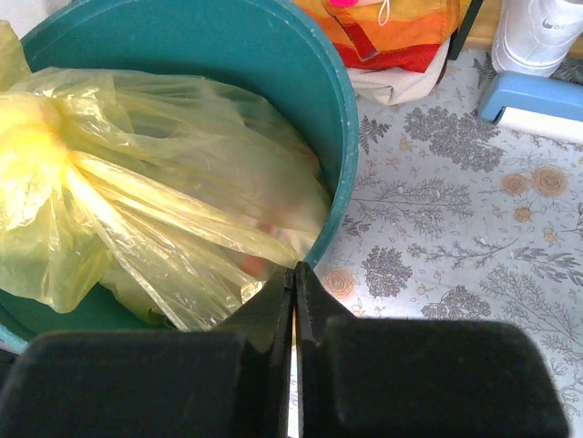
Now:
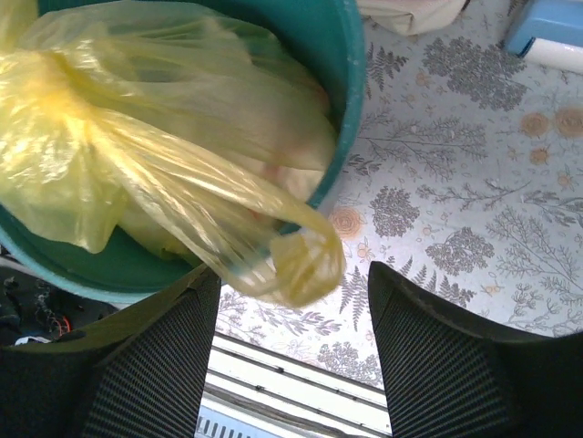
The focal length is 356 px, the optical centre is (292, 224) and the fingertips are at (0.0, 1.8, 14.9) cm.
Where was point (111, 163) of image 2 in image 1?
[85, 209]
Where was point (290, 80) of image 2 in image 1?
[281, 143]
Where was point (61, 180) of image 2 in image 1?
[28, 226]
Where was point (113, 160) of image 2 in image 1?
[87, 205]
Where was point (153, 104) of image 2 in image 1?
[147, 155]
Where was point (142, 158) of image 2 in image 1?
[121, 204]
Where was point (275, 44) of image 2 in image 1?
[268, 109]
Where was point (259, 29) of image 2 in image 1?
[253, 95]
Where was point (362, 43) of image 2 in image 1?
[353, 105]
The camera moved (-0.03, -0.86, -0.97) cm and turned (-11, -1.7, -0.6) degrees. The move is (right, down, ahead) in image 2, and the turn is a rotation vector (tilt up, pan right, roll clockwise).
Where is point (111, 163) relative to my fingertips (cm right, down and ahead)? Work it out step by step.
Match in image 1: (85, 209)
Lens distortion: small
Without the rotation = (85, 209) rotated by (11, 1.7, 0.6) degrees = (94, 138)
Disparity in y = 138 - 163 = -25 px
Pixels from centre = 138 - 224 = -86 px
Depth = (focal length · move down - pixels from centre · move ahead) / disparity = (356 · (-0.86) - (-86) · (-0.97)) / (-25) = (-306.16 - 83.42) / (-25) = -389.58 / (-25) = 15.6 cm
Right of the camera = (x - centre x) · depth / focal length = (111 - 292) · 15.6 / 356 = -7.9 cm
Down from the camera = (y - centre y) · depth / focal length = (163 - 224) · 15.6 / 356 = -2.7 cm
Offset = (right, down, depth) - fingertips = (-7.9, -2.7, 15.6) - (0.0, 1.8, 14.9) = (-7.9, -4.5, 0.7) cm
Between the fingers? no
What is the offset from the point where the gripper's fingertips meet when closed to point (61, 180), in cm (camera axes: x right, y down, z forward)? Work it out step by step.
Match in image 1: (28, 226)
Lens distortion: small
Without the rotation = (28, 226) rotated by (11, 1.7, 0.6) degrees = (40, 155)
Disparity in y = 155 - 180 = -25 px
Pixels from centre = 155 - 224 = -69 px
Depth = (focal length · move down - pixels from centre · move ahead) / disparity = (356 · (-0.86) - (-69) · (-0.97)) / (-25) = (-306.16 - 66.93) / (-25) = -373.09 / (-25) = 14.9 cm
Right of the camera = (x - centre x) · depth / focal length = (61 - 292) · 14.9 / 356 = -9.7 cm
Down from the camera = (y - centre y) · depth / focal length = (180 - 224) · 14.9 / 356 = -1.8 cm
Offset = (right, down, depth) - fingertips = (-9.7, -1.8, 14.9) - (0.0, 1.8, 14.9) = (-9.7, -3.6, 0.0) cm
Between the fingers? no
